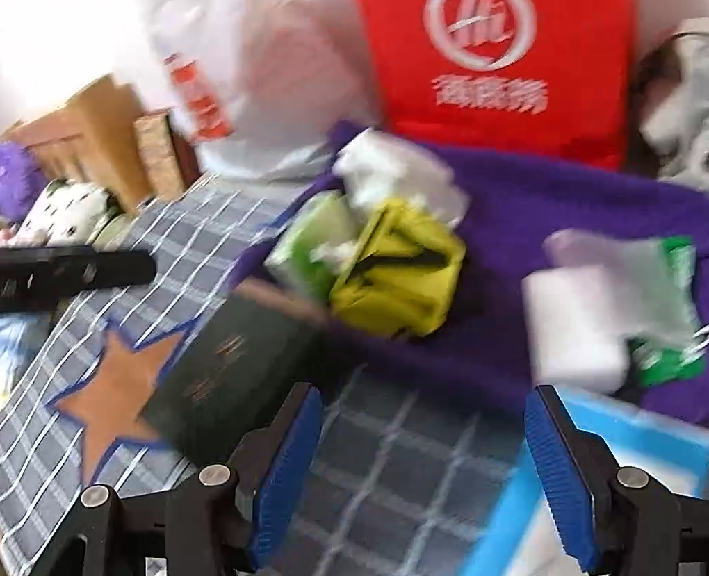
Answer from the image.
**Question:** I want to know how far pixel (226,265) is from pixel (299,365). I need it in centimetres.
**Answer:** Looks like 19.6 cm.

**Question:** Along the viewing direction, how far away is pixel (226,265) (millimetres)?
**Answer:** Around 401 mm.

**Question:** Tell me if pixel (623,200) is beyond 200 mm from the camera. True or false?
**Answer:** True

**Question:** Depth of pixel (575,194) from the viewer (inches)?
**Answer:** Estimated at 12.5 in.

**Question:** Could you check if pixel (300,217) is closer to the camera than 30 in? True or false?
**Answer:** True

